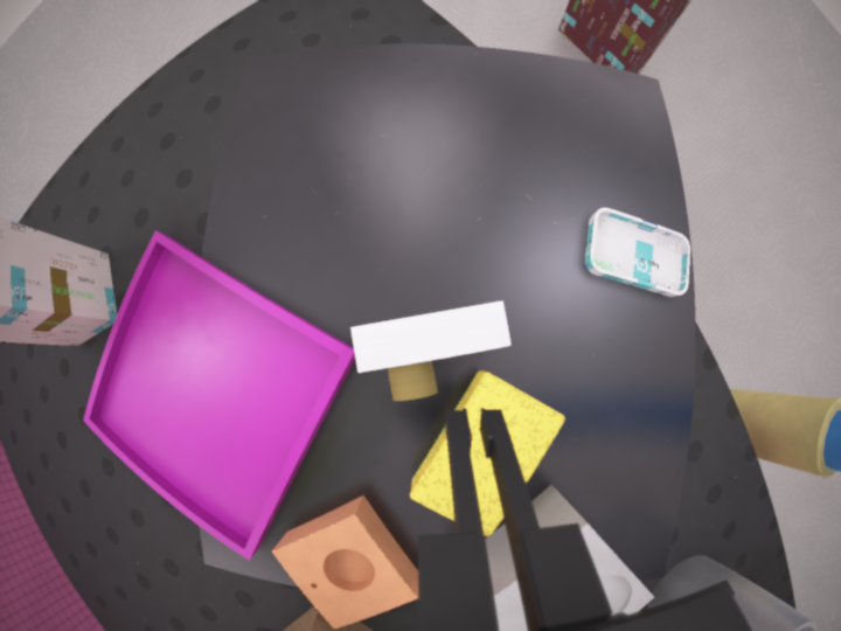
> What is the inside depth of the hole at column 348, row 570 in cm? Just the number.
1.2
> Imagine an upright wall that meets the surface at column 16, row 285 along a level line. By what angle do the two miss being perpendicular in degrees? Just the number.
90
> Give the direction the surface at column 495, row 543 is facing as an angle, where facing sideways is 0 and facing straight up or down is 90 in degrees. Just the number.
0
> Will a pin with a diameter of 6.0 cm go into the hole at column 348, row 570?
no
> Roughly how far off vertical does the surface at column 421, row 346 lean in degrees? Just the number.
90
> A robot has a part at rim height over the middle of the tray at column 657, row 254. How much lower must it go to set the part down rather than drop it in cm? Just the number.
0.9
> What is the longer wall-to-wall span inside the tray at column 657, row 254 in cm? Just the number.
8.7
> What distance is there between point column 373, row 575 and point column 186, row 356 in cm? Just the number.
21.9
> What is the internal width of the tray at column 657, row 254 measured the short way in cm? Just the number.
4.7
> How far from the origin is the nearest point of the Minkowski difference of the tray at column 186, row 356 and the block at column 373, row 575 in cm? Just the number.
1.5
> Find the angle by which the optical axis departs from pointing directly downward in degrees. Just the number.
5
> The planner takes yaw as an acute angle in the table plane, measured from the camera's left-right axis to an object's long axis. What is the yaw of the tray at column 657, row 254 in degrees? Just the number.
13
